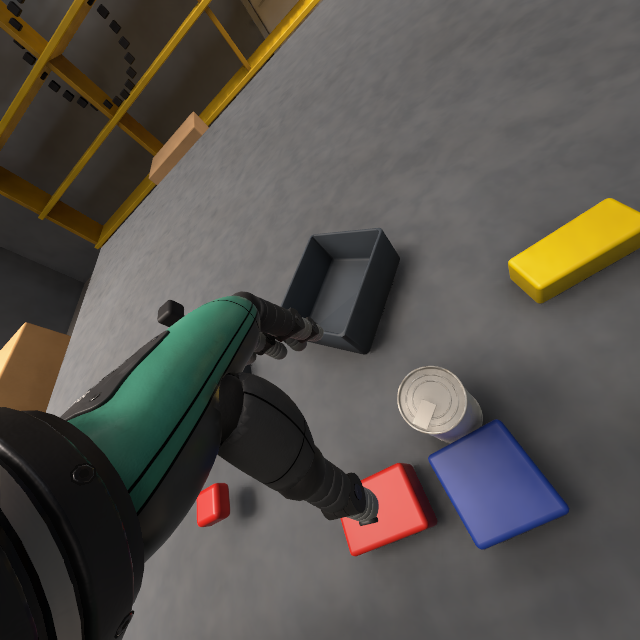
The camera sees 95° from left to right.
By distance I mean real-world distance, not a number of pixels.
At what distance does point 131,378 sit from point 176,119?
498.4 cm

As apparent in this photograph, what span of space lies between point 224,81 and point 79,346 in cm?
402.4

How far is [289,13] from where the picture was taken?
308.7 centimetres

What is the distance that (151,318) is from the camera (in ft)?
3.035

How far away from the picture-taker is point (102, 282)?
57.59 inches

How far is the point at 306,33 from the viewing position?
1249mm

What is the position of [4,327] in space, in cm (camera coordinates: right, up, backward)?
(-415.2, -9.9, -381.0)

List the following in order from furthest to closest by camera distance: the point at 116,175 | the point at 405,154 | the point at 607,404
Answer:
the point at 116,175
the point at 405,154
the point at 607,404

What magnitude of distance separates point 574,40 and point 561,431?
0.586 metres

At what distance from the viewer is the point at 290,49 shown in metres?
1.285

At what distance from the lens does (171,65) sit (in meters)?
3.468

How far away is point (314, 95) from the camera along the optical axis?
0.924 metres

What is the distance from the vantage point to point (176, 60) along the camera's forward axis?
135.79 inches

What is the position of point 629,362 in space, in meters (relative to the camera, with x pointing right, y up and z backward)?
(0.283, -0.039, -0.265)

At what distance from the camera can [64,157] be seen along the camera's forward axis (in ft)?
12.497

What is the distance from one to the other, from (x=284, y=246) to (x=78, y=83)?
12.411ft

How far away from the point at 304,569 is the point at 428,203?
0.546m

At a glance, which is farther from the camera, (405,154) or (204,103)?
(204,103)

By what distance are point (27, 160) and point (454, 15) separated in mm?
5274

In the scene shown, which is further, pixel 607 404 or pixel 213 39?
pixel 213 39

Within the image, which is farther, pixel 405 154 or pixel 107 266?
pixel 107 266

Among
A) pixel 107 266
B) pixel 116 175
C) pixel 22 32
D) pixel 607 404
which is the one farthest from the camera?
pixel 116 175

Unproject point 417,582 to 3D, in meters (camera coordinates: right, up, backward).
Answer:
(0.096, -0.259, -0.285)
